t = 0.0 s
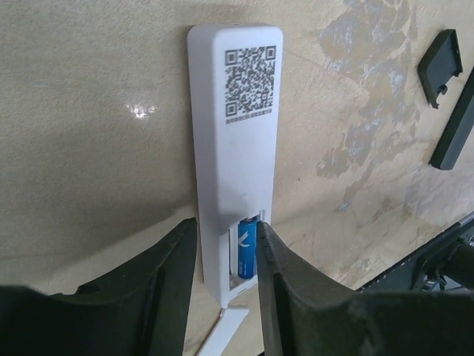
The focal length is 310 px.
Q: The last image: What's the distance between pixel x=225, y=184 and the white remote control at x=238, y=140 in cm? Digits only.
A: 2.1
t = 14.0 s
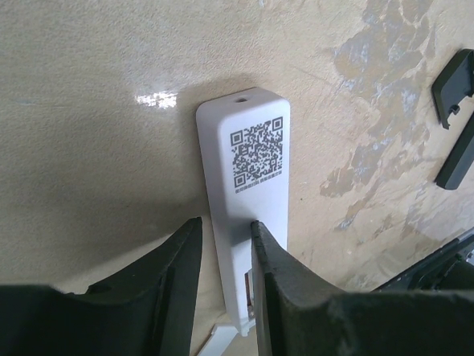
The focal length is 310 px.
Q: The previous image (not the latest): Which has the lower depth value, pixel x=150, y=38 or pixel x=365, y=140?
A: pixel x=150, y=38
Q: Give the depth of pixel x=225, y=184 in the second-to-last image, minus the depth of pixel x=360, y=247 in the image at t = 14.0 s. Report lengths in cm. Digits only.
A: -15.0
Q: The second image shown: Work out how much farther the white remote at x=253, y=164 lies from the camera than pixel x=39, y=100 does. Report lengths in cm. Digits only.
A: 3.3
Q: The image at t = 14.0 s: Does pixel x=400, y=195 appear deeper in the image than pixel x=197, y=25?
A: yes
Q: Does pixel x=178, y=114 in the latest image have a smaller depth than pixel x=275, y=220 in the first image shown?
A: yes
